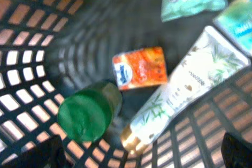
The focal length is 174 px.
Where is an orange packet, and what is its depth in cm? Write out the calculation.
Pixel: (139, 68)
Opposite edges: (113, 73), (165, 64)
Apparent size = sqrt((165 - 113)^2 + (73 - 64)^2) = 53 px
Actual size ≈ 7.9 cm
Distance = focal length * actual size / apparent size = 174 * 7.9 / 53 = 25.9 cm
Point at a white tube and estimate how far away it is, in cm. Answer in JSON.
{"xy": [186, 87], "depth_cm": 23.5}
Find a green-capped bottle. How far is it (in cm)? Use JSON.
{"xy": [84, 113], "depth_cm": 21.2}
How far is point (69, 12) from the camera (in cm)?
24.8
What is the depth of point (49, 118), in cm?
24.7
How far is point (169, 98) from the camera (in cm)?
24.4
